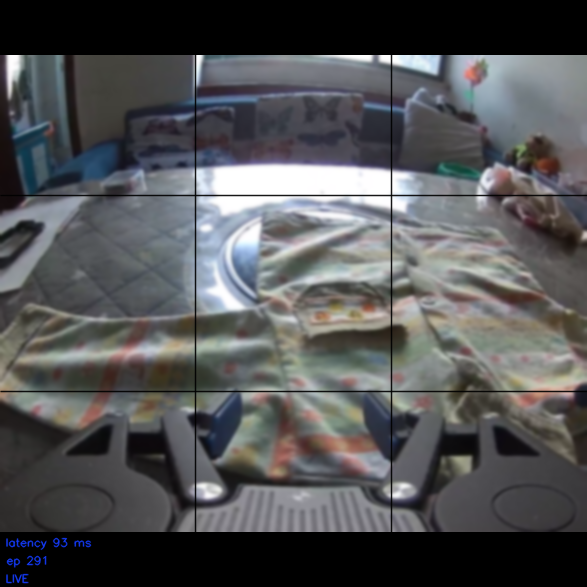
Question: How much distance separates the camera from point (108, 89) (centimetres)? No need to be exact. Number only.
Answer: 152

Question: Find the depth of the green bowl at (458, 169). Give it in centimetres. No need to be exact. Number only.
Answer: 167

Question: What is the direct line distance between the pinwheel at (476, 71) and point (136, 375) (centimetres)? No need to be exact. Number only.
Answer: 261

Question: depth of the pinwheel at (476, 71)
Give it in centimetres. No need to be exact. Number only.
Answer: 169

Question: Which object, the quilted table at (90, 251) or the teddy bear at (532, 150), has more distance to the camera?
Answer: teddy bear

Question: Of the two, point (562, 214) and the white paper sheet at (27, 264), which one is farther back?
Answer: point (562, 214)

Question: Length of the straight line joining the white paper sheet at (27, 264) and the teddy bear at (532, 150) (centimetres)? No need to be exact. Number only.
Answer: 238

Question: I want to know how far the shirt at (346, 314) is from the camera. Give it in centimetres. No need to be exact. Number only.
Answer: 27

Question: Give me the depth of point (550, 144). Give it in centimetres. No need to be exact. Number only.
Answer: 144

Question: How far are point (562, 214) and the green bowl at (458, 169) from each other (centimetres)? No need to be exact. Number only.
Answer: 142

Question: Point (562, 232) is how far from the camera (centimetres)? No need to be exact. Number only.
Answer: 47

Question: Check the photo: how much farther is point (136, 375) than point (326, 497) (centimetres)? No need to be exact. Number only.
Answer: 15

